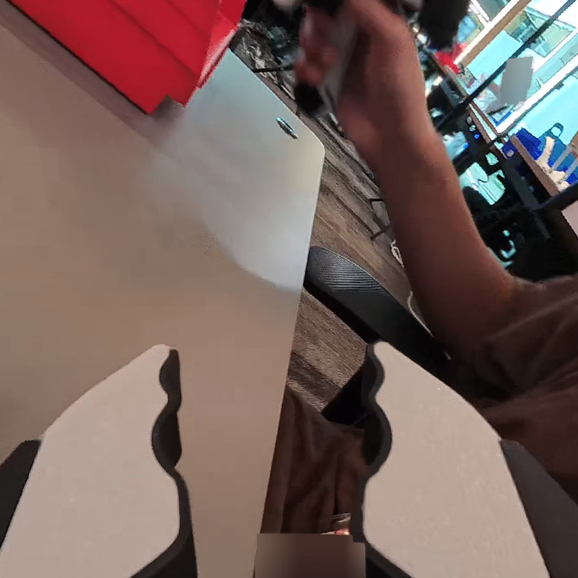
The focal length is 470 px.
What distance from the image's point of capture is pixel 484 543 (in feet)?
0.21

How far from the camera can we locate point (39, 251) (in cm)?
24.3

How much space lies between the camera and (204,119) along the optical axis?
1.620 ft

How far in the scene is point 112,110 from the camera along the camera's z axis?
15.14 inches

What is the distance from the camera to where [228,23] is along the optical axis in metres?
0.55

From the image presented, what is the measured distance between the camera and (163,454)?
88 millimetres

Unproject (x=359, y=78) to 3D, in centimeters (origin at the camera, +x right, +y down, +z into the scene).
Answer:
(5.5, -15.8, 42.8)

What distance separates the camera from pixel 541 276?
2.38 metres

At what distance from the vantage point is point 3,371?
18.6 centimetres

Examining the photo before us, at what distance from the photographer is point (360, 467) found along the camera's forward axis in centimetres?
37.2
